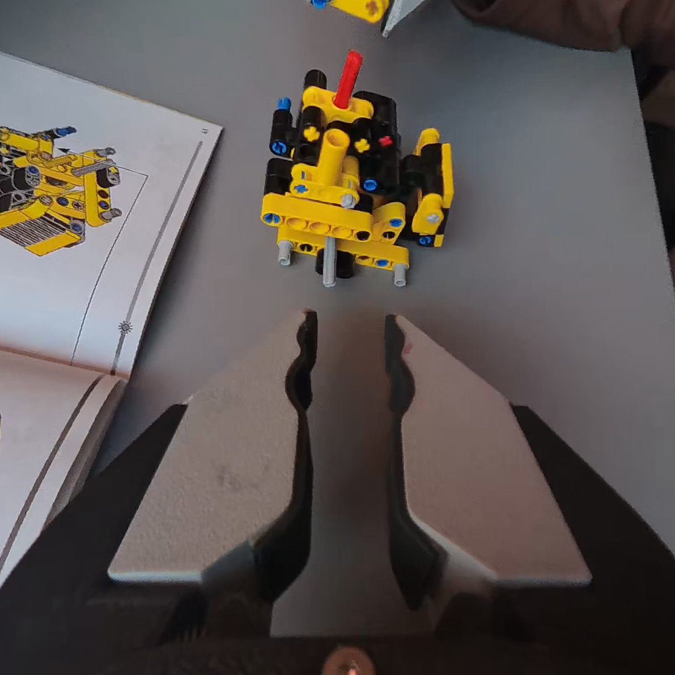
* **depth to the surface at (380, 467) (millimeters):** 160
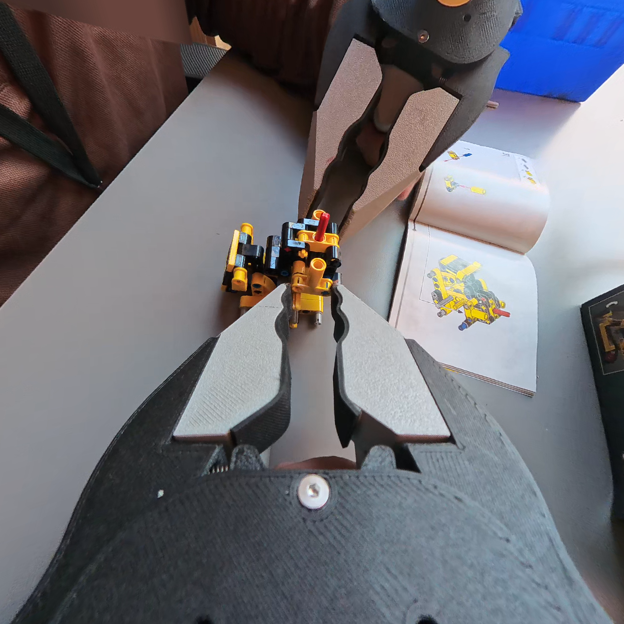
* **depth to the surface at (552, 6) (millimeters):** 262
